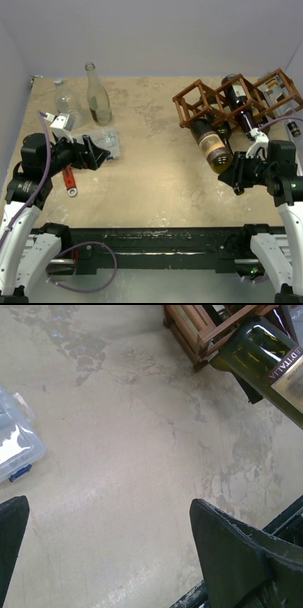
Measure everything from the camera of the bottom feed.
Input: Distance from the end of the fingers to the bottle at <295, 383>, please. A rough figure will do. Reply in plain English.
Output: 0.33 m.
